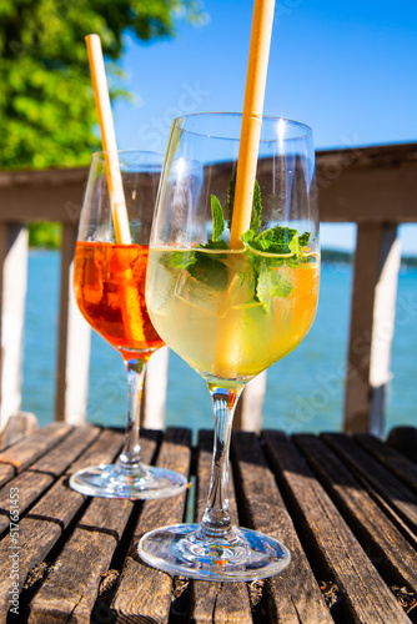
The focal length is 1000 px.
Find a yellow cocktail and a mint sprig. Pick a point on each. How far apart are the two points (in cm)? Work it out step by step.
Yellow cocktail: at (232, 308), depth ≈ 45.8 cm
Mint sprig: at (254, 255), depth ≈ 45.0 cm
Offset across the image ≈ 2.6 cm
Depth offset = 45.8 - 45.0 = 0.8 cm
Total distance = √(offset across the image² + depth offset²) = √(2.6² + 0.8²) = 2.7 cm
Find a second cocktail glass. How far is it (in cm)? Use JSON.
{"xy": [229, 305], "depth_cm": 45.7}
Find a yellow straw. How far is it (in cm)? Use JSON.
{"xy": [107, 140], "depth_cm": 58.6}
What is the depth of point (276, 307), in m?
0.465
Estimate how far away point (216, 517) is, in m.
0.476
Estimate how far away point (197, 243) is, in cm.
46.6
